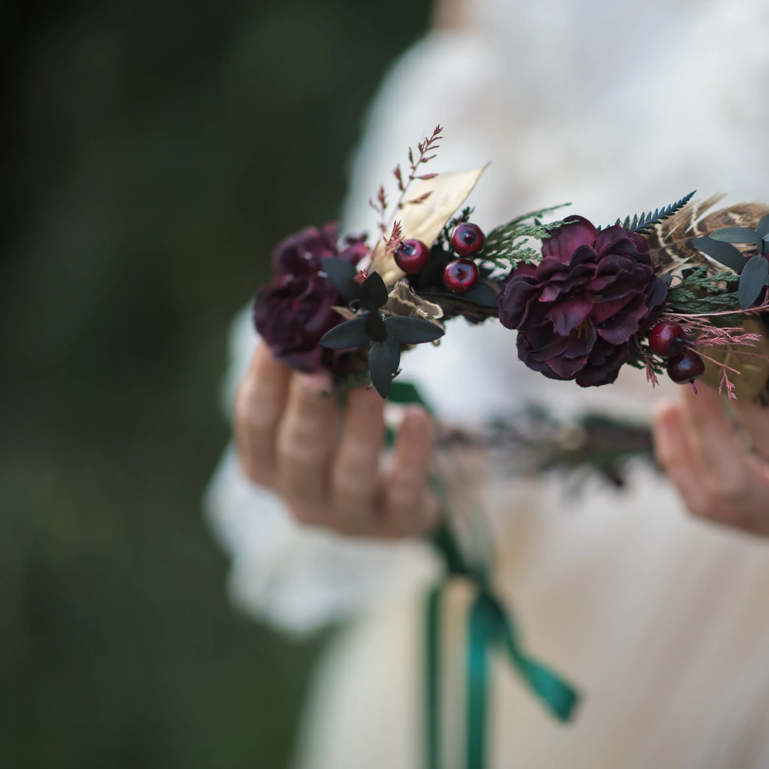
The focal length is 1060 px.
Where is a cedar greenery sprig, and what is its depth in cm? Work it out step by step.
Position in the image: (518, 239)
Edges: (479, 261), (570, 204)
Size in pixels = √((570 − 479)² + (261 − 204)²) = 107 px
Real size ≈ 3.6 cm
Depth = focal length × real size ÷ size in pixels = 1060 × 3.6 ÷ 107 = 35.7 cm
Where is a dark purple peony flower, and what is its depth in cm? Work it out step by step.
Position in the image: (582, 302)
Edges: (533, 369), (633, 233)
Size in pixels = √((633 − 533)² + (369 − 233)²) = 169 px
Real size ≈ 5.3 cm
Depth = focal length × real size ÷ size in pixels = 1060 × 5.3 ÷ 169 = 33.2 cm
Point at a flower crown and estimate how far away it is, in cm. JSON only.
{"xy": [582, 296], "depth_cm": 33.2}
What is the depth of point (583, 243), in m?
0.338
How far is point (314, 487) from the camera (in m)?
0.499
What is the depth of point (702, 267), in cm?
35.4
